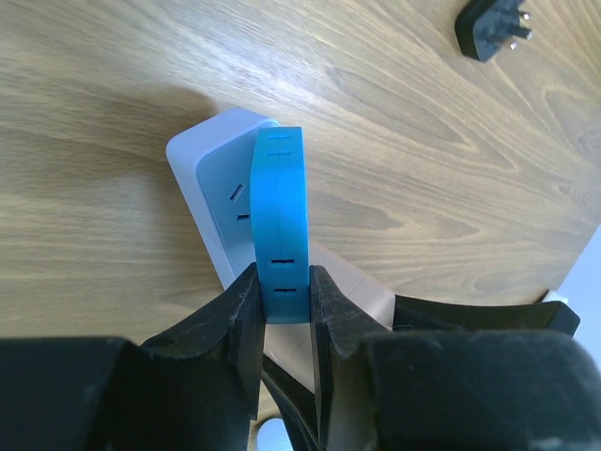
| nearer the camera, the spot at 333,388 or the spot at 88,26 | The spot at 333,388. |
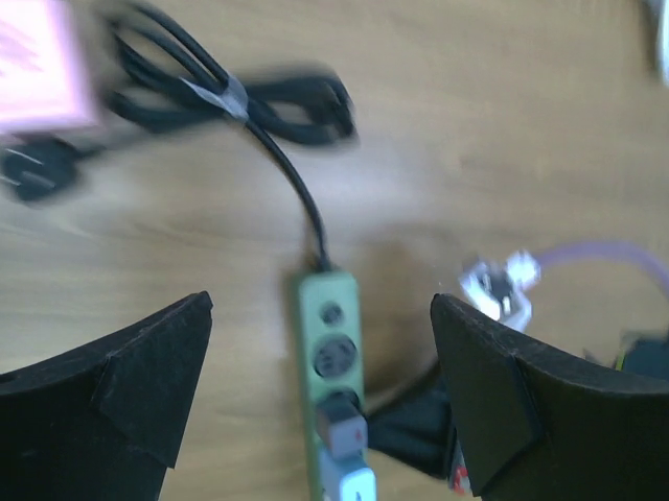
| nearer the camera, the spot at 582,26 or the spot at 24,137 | The spot at 24,137. |
